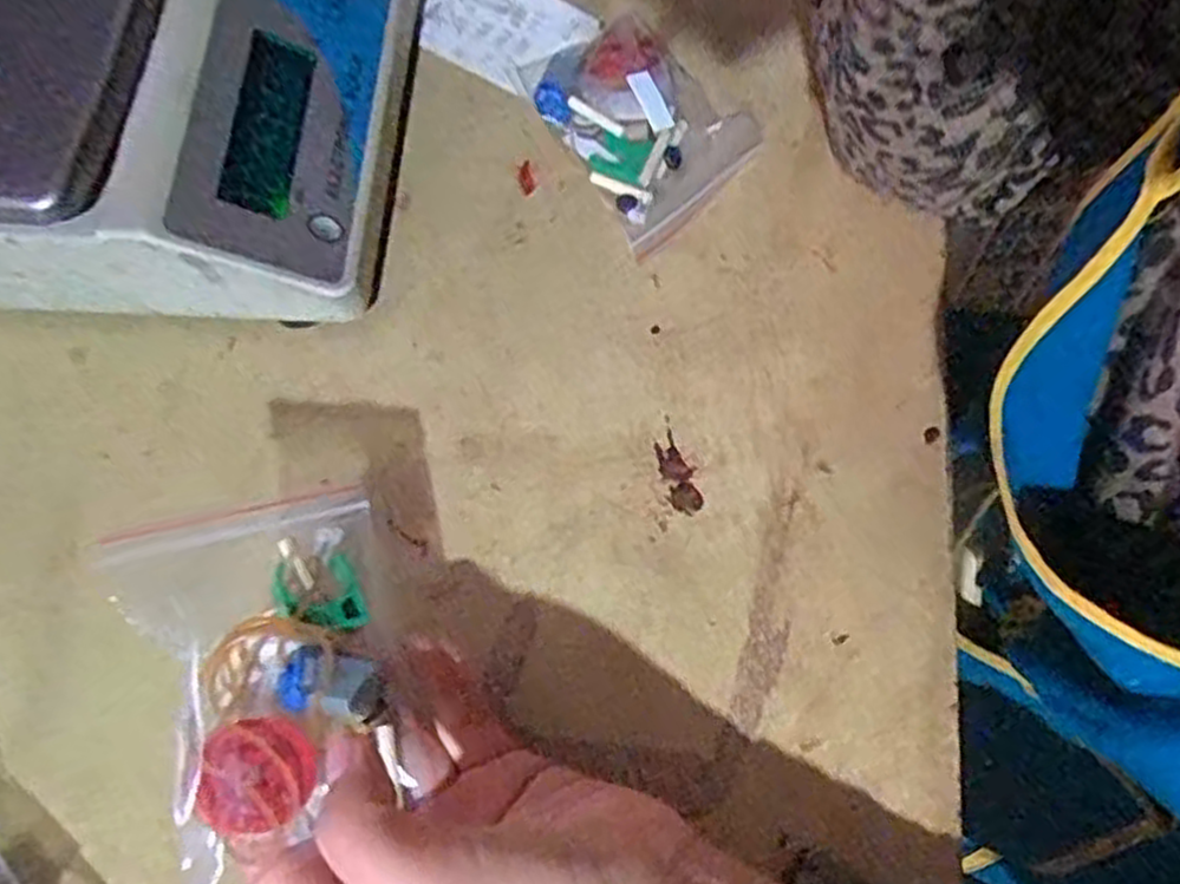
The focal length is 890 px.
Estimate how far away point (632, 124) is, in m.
0.393
